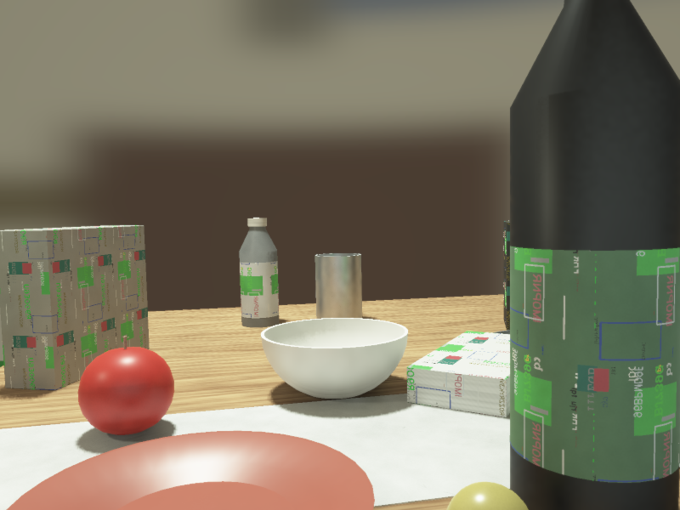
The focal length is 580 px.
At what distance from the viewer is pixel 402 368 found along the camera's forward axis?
2.159 feet

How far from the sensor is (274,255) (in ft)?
3.025

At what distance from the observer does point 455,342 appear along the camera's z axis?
629mm

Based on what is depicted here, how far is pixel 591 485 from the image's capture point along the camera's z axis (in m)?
0.292

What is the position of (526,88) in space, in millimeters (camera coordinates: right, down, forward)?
(99, -88, 309)

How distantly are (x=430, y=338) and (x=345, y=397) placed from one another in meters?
0.284

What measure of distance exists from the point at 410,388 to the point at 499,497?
259 millimetres

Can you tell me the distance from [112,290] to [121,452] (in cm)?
34.8

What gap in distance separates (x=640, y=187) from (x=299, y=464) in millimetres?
259

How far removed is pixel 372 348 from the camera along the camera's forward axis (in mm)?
517

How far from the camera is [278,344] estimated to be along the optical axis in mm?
528

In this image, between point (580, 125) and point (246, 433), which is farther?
point (246, 433)

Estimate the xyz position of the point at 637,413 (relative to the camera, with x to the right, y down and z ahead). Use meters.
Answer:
(0.145, 0.078, 0.286)

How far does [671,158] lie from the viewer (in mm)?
282

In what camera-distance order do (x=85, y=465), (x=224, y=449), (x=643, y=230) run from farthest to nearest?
(x=224, y=449), (x=85, y=465), (x=643, y=230)

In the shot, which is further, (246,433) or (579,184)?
(246,433)

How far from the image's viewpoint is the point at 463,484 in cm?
37.5

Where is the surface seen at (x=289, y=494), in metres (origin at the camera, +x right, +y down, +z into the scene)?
(-0.031, 0.146, 0.356)

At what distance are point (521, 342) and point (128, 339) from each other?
55.4cm

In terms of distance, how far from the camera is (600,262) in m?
0.283

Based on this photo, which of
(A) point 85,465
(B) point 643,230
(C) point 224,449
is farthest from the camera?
(C) point 224,449

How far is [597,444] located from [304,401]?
0.309 meters

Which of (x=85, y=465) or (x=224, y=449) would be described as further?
(x=224, y=449)
